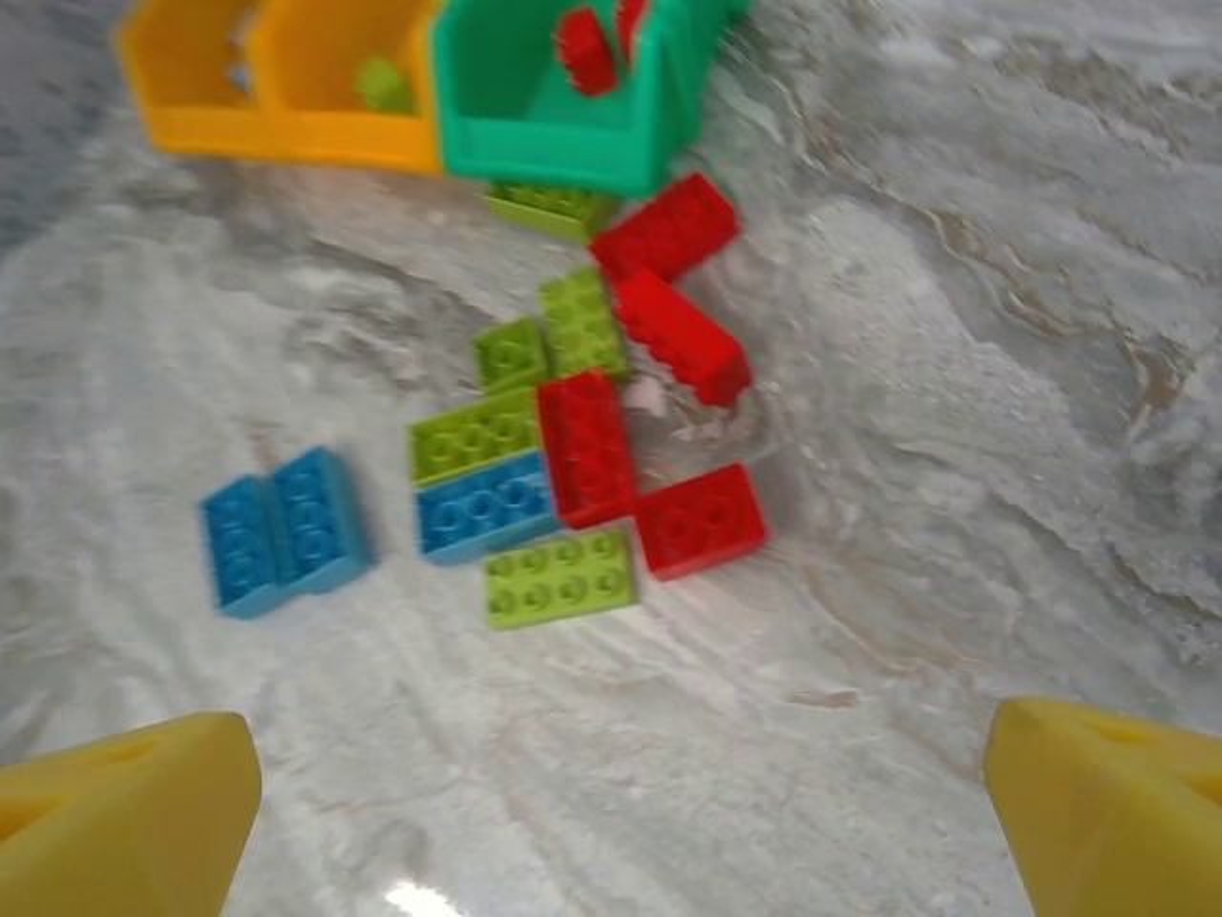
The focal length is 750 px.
Could you tell me the width of the red brick seen at (697, 520)? No need to be exact. Spell it out. Five centimetres.
Compute the depth of the red brick seen at (697, 520) in camera coordinates. No need to be exact. Spell it out. Twenty-nine centimetres.
Can you tell how far the lime brick seen at (545, 201) is from the camera? No need to be exact. Spell it out. Thirty-eight centimetres.
